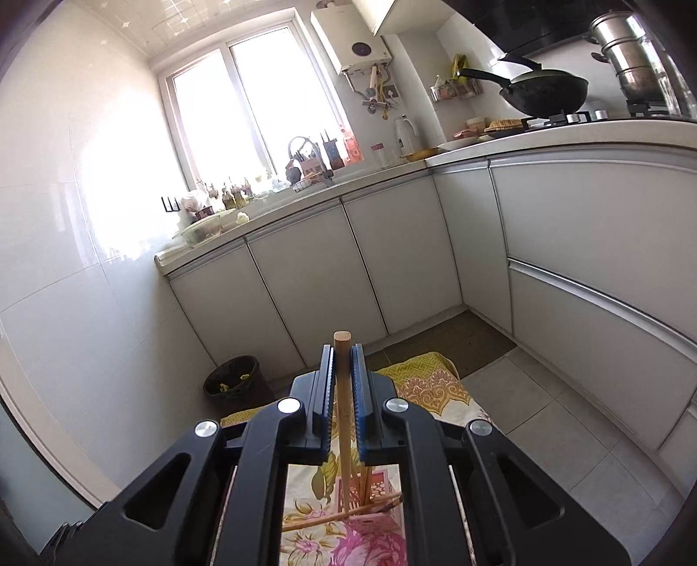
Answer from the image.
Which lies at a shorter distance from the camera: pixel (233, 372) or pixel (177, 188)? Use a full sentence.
Between pixel (233, 372) and pixel (177, 188), the one that comes first in depth is pixel (233, 372).
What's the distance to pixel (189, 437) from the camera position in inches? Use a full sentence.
Seen from the camera, pixel (189, 437) lies at a depth of 2.3 inches.
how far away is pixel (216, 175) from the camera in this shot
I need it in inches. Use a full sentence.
Pixel (216, 175) has a depth from the camera of 58.3 inches.
